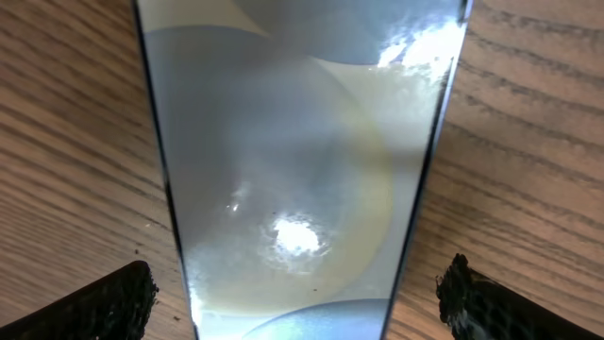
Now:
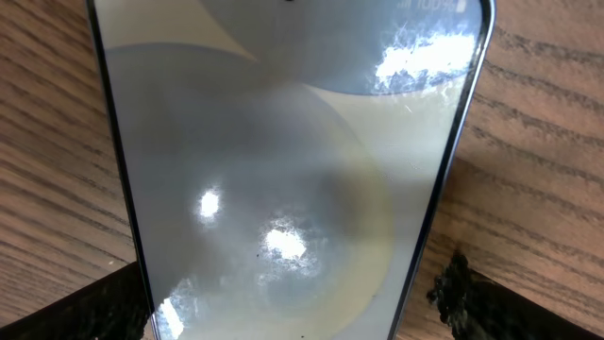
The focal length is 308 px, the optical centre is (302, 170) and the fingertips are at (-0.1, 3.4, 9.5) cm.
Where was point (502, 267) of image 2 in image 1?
[497, 227]
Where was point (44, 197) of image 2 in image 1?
[93, 166]
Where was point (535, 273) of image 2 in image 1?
[528, 233]
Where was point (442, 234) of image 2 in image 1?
[440, 196]
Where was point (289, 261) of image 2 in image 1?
[301, 217]
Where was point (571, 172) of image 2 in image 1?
[557, 136]
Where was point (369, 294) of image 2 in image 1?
[376, 249]
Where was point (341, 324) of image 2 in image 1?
[351, 277]
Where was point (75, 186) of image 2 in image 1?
[118, 155]
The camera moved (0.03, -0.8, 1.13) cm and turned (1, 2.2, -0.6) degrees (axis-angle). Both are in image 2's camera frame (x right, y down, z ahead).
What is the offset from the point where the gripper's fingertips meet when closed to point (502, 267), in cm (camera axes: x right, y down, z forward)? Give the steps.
Match in image 1: (497, 227)
Lens distortion: small
Corrected for the turn = (497, 227) rotated by (-1, -2.2, 0.6) degrees = (481, 233)
Disparity in y = 233 - 267 = -34 px
Pixels from centre = 233 - 170 = 63 px
Depth = (focal length * move down - pixels from centre * move ahead) / disparity = (308 * (-0.8) - 63 * 1.13) / (-34) = (-246.4 - 71.19) / (-34) = -317.59 / (-34) = 9.3 cm
Right of the camera = (x - centre x) * depth / focal length = (502 - 302) * 9.3 / 308 = 6.0 cm
Down from the camera = (y - centre y) * depth / focal length = (267 - 170) * 9.3 / 308 = 2.9 cm
From the fingertips = (right, down, depth) - fingertips = (6.0, 2.9, 9.3) - (-0.1, 3.4, 9.5) = (6.1, -0.5, -0.2) cm
Between the fingers? no
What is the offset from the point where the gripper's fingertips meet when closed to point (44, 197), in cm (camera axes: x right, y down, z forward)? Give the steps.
Match in image 1: (93, 166)
Lens distortion: small
Corrected for the turn = (93, 166) rotated by (-1, -2.2, 0.6) degrees = (75, 169)
Disparity in x = 75 - 44 = 31 px
Pixels from centre = 75 - 302 = -227 px
Depth = (focal length * move right - pixels from centre * move ahead) / disparity = (308 * 0.03 - (-227) * 1.13) / 31 = (9.24 - (-256.51)) / 31 = 265.75 / 31 = 8.6 cm
Right of the camera = (x - centre x) * depth / focal length = (44 - 302) * 8.6 / 308 = -7.2 cm
Down from the camera = (y - centre y) * depth / focal length = (197 - 170) * 8.6 / 308 = 0.8 cm
From the fingertips = (right, down, depth) - fingertips = (-7.2, 0.8, 8.6) - (-0.1, 3.4, 9.5) = (-7.1, -2.6, -0.9) cm
Between the fingers? no
